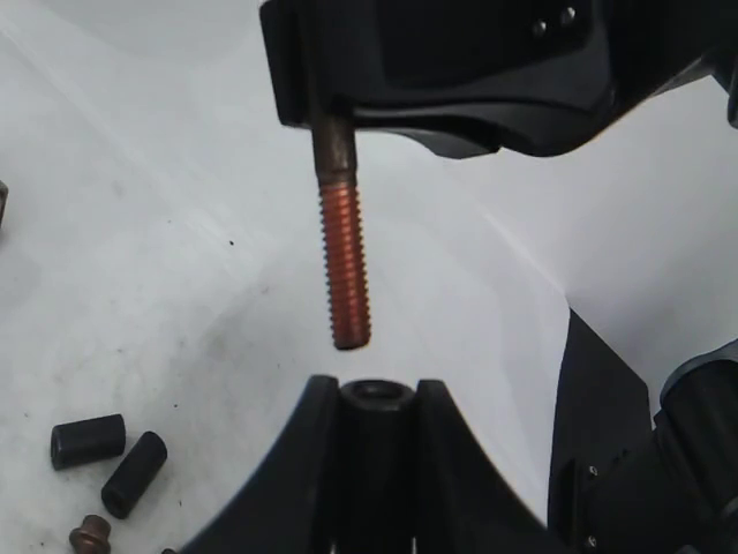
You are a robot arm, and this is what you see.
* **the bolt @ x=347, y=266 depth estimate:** 10.4 cm
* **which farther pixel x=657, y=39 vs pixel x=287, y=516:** pixel x=657, y=39
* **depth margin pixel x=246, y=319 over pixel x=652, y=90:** 22.4 cm
